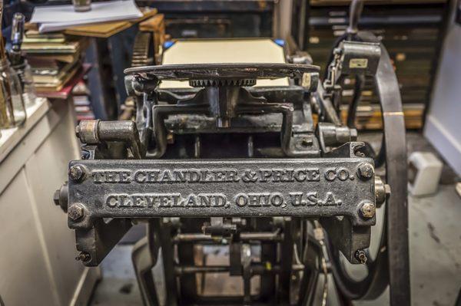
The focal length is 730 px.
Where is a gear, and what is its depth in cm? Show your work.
Location: (222, 83)
Edges: (189, 83), (255, 82)
Apparent size = √((255 − 189)² + (83 − 82)²) = 66 px
Physical size ≈ 12.7 cm
Depth = focal length × physical size / apparent size = 730 × 12.7 / 66 = 140.5 cm
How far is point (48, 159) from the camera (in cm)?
209.1
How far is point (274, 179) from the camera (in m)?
1.340
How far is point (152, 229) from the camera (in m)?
1.872
